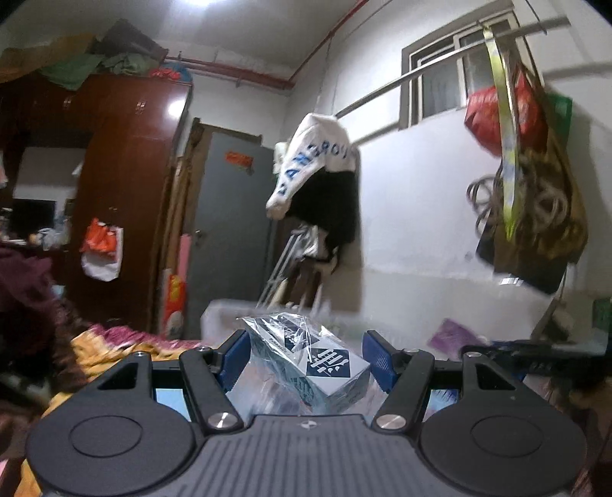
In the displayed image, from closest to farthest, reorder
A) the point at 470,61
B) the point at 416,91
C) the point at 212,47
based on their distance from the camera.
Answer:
the point at 470,61
the point at 416,91
the point at 212,47

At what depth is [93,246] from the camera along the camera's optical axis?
175.3 cm

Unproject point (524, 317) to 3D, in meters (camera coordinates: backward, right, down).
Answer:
(-0.631, 0.626, 0.132)

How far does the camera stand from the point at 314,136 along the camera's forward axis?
50.79 inches

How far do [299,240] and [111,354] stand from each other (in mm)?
1358

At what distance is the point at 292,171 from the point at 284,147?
57.8cm

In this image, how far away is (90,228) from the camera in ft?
5.746

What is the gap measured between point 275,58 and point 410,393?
3402 millimetres

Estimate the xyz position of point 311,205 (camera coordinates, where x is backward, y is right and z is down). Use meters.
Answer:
(-1.328, 0.027, -0.316)

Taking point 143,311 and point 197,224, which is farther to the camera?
point 197,224

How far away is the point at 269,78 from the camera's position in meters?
2.651

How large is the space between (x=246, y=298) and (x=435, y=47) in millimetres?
2589

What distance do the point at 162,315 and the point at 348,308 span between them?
166.4 centimetres

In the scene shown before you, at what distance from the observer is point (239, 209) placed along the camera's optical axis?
2.651 metres

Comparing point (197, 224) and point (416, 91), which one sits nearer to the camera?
point (416, 91)

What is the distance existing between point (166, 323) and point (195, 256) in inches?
26.31

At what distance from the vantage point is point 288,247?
2.018m

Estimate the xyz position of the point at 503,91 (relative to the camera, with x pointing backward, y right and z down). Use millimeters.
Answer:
(-471, 492, -450)

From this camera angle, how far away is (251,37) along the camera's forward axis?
2.129m

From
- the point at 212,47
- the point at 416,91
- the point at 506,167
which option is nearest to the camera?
the point at 506,167

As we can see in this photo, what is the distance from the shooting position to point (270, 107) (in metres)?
2.841

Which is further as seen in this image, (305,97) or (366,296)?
(305,97)

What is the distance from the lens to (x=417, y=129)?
1101mm
